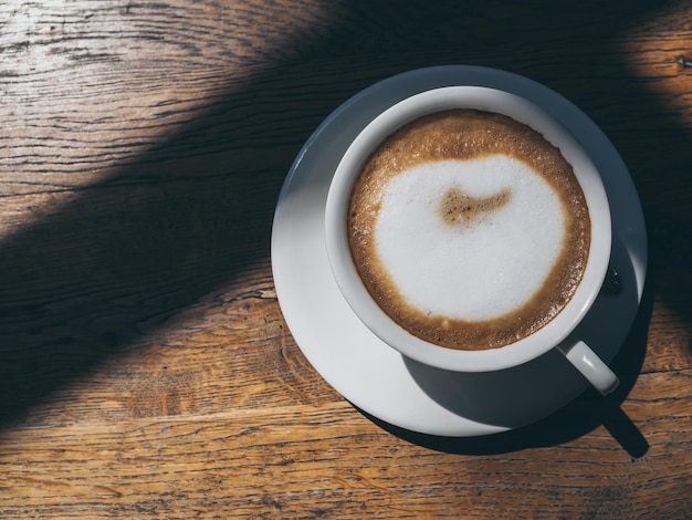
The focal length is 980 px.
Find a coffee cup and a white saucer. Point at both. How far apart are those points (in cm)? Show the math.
Coffee cup: at (471, 232), depth ≈ 35.8 cm
White saucer: at (375, 357), depth ≈ 39.2 cm
Gap in the image plane ≈ 6.0 cm
Depth gap = 39.2 − 35.8 = 3.4 cm
Distance = √(gap in the image plane² + depth gap²) = √(6.0² + 3.4²) = 6.9 cm
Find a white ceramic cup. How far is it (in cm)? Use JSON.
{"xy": [517, 347], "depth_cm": 35.2}
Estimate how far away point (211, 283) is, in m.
0.425
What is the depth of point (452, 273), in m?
0.357
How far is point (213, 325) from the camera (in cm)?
42.4
